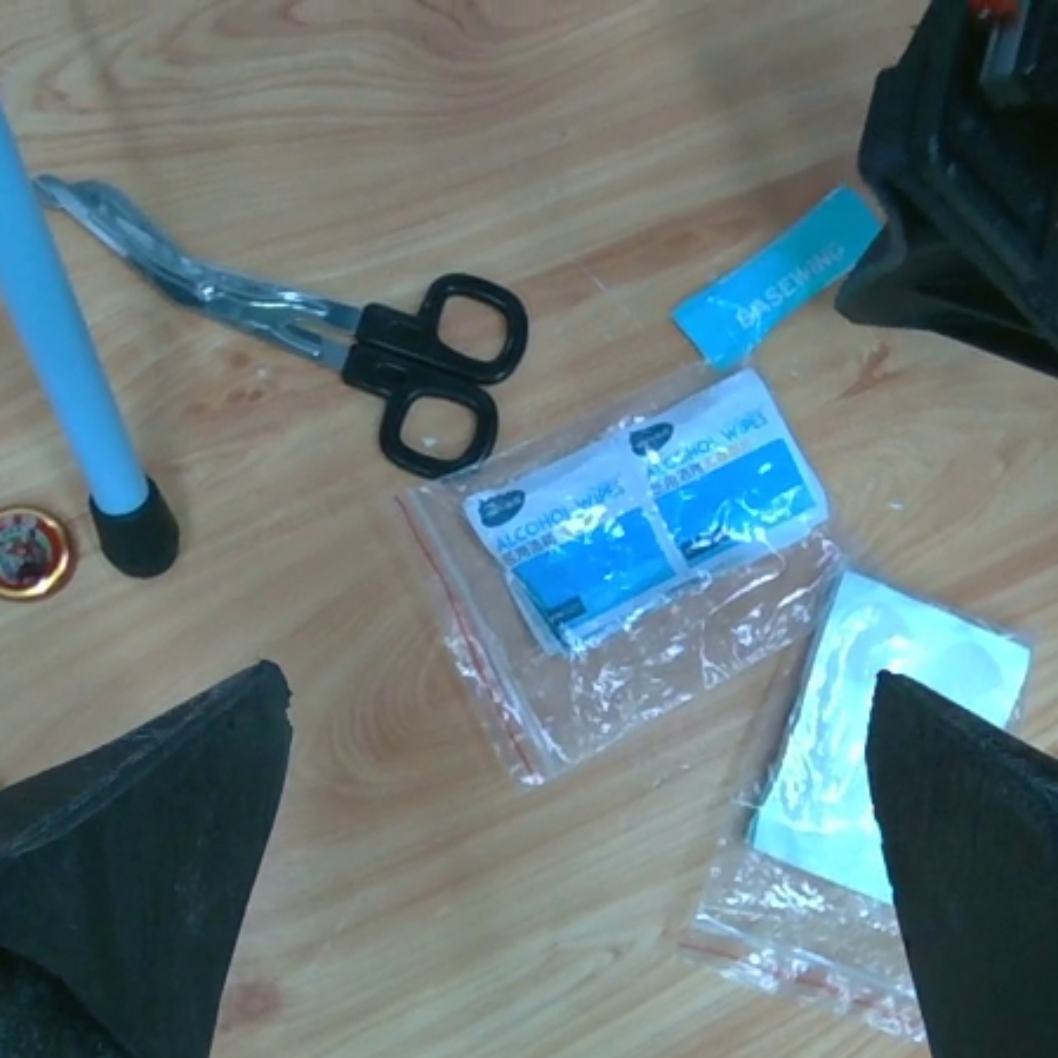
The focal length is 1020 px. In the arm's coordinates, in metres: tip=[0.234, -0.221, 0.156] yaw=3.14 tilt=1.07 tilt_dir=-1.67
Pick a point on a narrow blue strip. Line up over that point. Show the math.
Narrow blue strip: at (726, 319)
Going straight down, the gripper lands at: (486, 721)
Gap right in the picture ≈ 0.072 m
Gap up in the picture ≈ 0.125 m
Picture right, in the arm's axes = (cos(yaw), sin(yaw)) = (cos(3.14), sin(3.14)) = (-1.000, 0.002)
Picture up, in the arm's axes = (-sin(yaw), cos(yaw)) = (-0.002, -1.000)
Move = gap right × picture right + gap up × picture up = 0.072 × (-1.000, 0.002) + 0.125 × (-0.002, -1.000) = (-0.072, -0.125) m
Goal = tip + move = (0.234, -0.221) + (-0.072, -0.125) = (0.162, -0.346) m
Distance to move = √((-0.072)² + (-0.125)²) = 0.144 m
Lined up before the move (within 0.02 m)? 0.144 ≥ 0.02, so no
